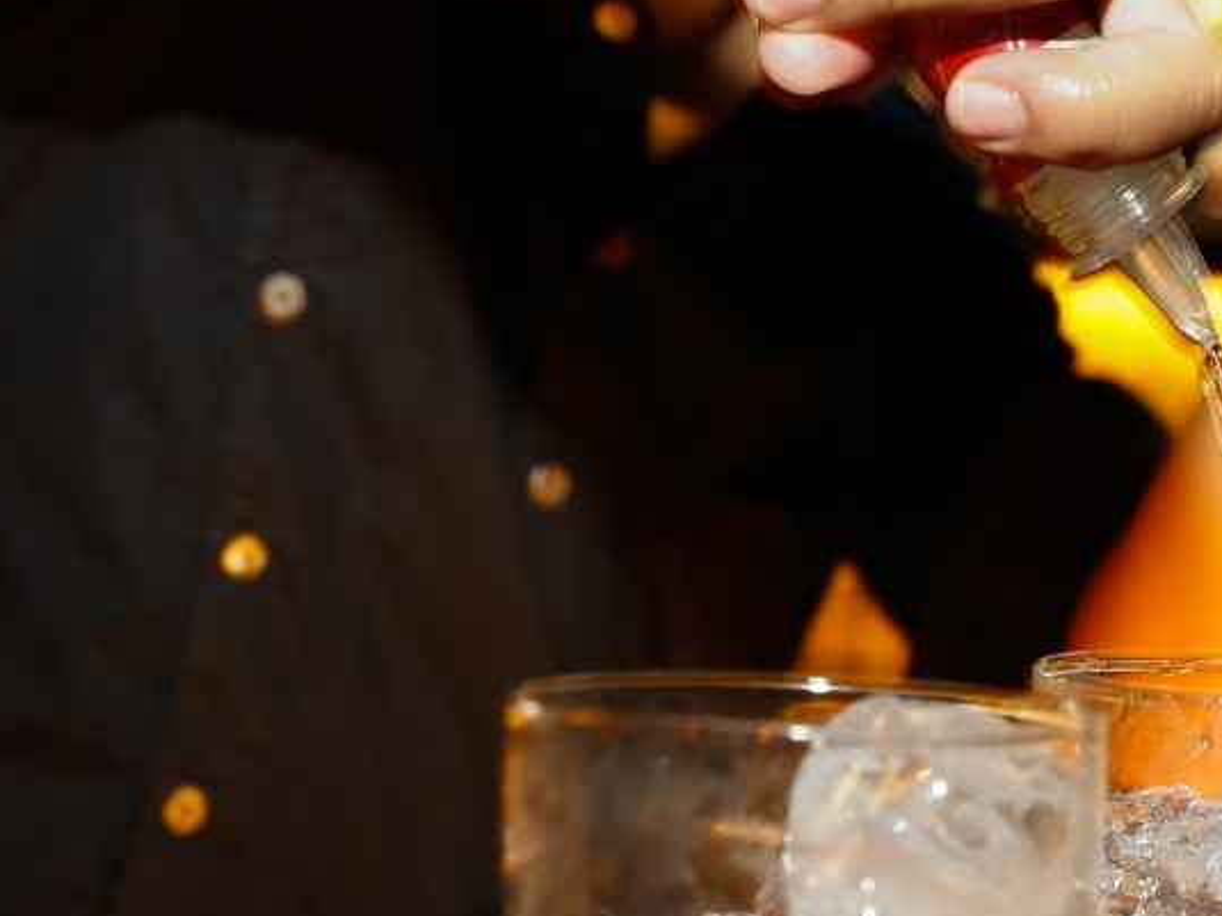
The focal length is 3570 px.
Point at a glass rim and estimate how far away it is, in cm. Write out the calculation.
Position in the image: (775, 684)
Edge pixels: (505, 697), (1086, 720)
Apparent span = sqrt((1086 - 505)^2 + (720 - 697)^2) = 581 px
Actual span: about 8.0 cm
Distance = focal length * actual span / apparent span = 3570 * 8.0 / 581 = 49.2 cm
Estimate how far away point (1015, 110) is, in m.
0.578
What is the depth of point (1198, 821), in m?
0.548
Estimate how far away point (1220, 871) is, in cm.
54.1
